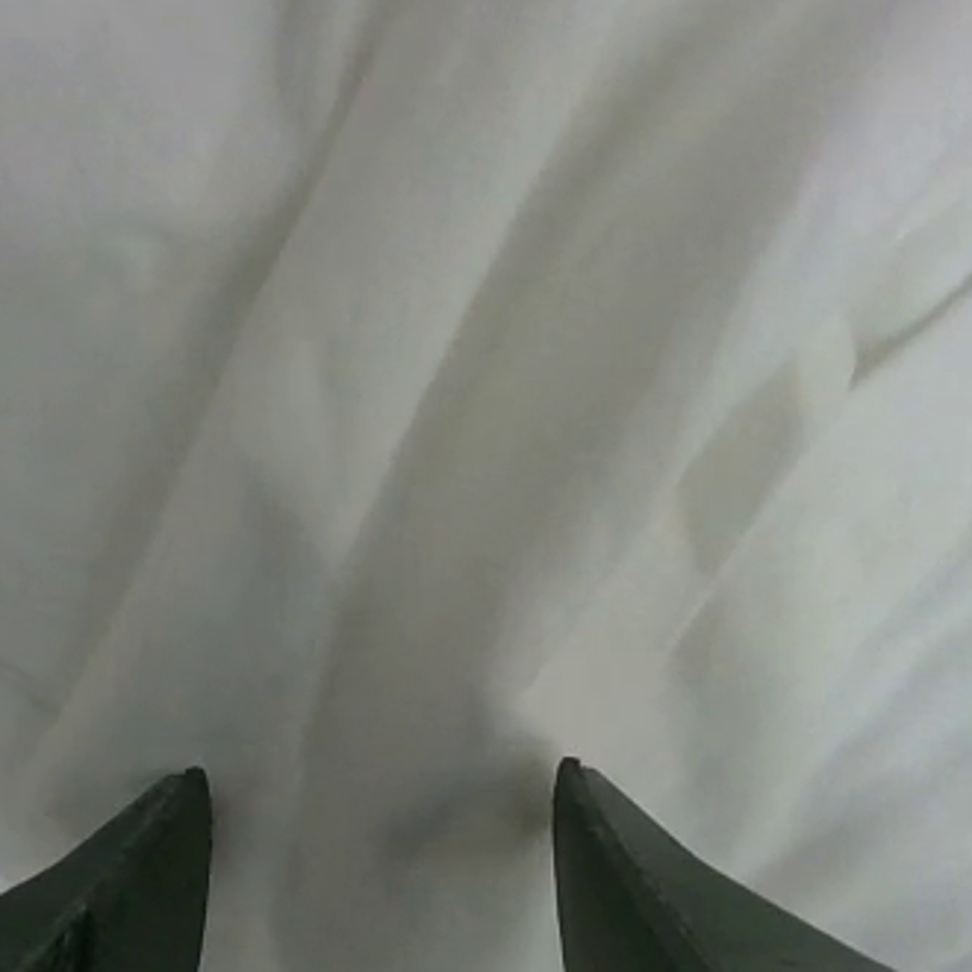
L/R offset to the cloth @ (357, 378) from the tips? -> Left: 0.2 cm
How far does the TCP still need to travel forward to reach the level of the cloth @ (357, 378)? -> ~3.6 cm
